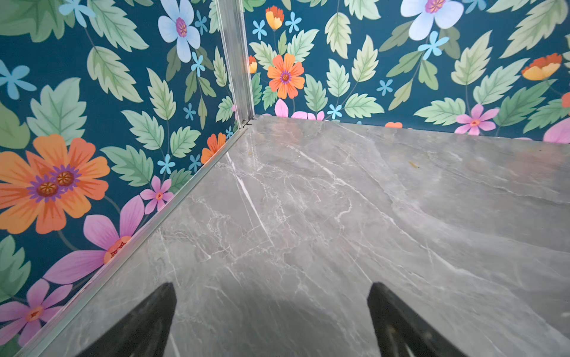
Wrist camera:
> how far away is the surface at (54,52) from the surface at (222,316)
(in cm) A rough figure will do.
29
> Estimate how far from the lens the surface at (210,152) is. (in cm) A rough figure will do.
45
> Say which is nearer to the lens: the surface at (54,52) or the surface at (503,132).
surface at (54,52)
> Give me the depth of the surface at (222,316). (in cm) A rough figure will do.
17
